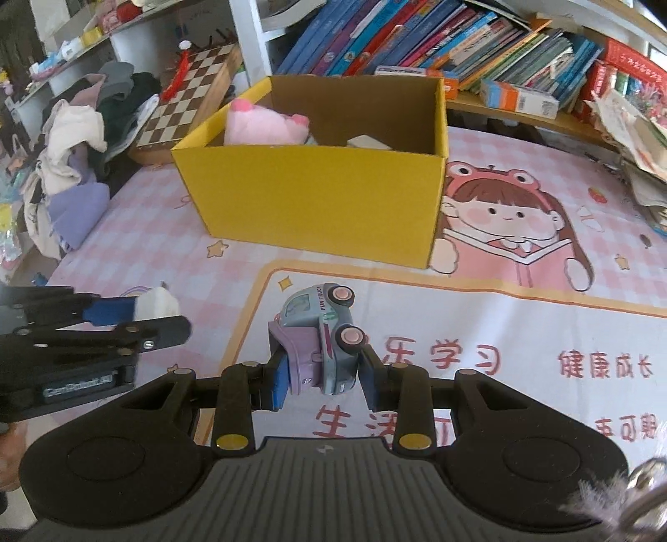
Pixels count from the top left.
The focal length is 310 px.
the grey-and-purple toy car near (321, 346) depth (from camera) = 133 millimetres
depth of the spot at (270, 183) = 249 millimetres
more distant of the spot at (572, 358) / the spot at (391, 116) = the spot at (391, 116)
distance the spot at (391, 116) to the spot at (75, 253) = 510 millimetres
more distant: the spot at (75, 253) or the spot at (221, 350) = the spot at (75, 253)
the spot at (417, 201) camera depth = 221 millimetres
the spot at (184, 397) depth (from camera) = 73 millimetres
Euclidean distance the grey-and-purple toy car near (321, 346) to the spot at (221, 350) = 150 millimetres
